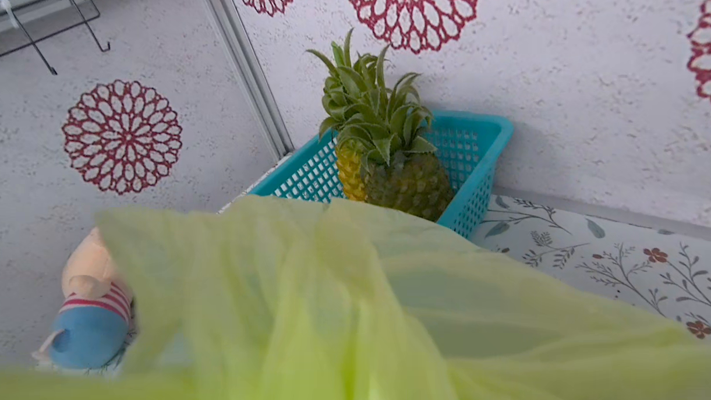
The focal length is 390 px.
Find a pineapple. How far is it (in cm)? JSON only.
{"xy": [391, 170], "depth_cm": 37.6}
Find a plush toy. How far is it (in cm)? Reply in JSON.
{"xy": [88, 335], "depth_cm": 45.1}
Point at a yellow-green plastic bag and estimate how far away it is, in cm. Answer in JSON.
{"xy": [367, 374], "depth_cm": 7.1}
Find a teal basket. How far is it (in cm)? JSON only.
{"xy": [469, 139], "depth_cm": 48.0}
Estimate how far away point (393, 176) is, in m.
0.379
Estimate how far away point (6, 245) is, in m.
0.538
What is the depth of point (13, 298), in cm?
55.2
